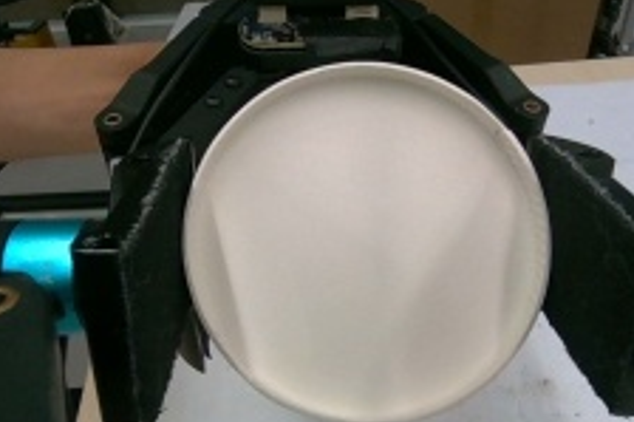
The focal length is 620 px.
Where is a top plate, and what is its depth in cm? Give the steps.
Position in the image: (366, 236)
Edge pixels: (185, 242), (547, 242)
Size in the image = 547 − 185 = 362 px
Actual size ≈ 5.2 cm
Depth = focal length × actual size ÷ size in the image = 620 × 5.2 ÷ 362 = 8.9 cm
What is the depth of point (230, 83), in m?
0.19
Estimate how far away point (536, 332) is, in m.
0.32
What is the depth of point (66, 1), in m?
2.08
